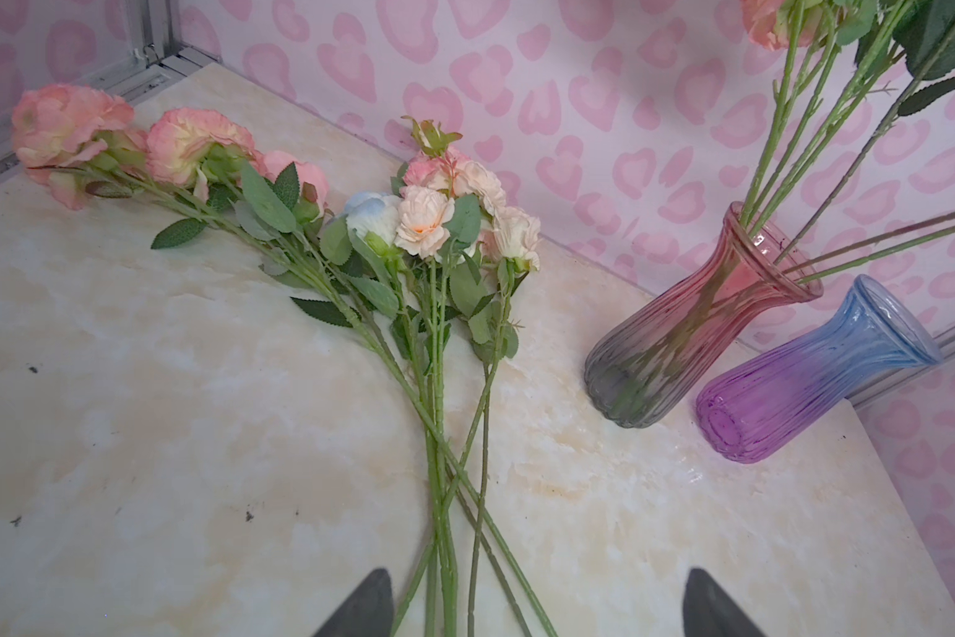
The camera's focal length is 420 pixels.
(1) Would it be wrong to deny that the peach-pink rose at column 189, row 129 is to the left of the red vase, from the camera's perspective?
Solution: yes
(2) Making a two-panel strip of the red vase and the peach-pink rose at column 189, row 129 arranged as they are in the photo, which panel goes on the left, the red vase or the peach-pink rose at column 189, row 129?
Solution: the peach-pink rose
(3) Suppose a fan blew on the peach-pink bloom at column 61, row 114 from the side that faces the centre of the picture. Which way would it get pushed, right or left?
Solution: left
